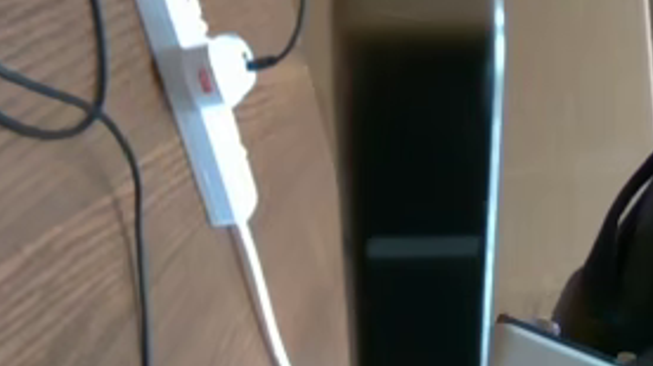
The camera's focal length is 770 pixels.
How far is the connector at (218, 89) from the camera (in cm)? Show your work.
Real size ≈ 6.6 cm
Endpoints: (170, 106), (253, 78)
Apparent size = sqrt((253 - 170)^2 + (106 - 78)^2) = 88 px
Distance from the camera = focal length * real size / apparent size = 770 * 6.6 / 88 = 57.8 cm
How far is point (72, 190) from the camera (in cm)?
45.5
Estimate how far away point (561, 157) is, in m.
1.01
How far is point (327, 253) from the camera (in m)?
0.94
